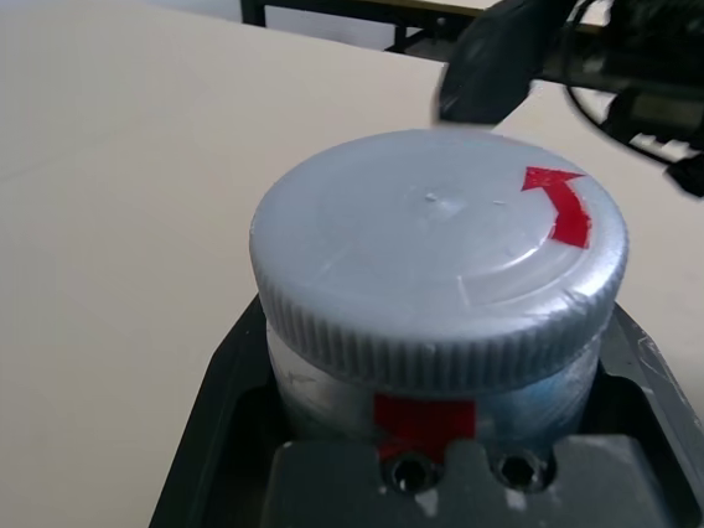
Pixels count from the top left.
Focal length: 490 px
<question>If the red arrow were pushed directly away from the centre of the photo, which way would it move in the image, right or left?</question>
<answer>right</answer>
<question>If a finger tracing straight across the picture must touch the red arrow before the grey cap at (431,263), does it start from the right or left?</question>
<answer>right</answer>
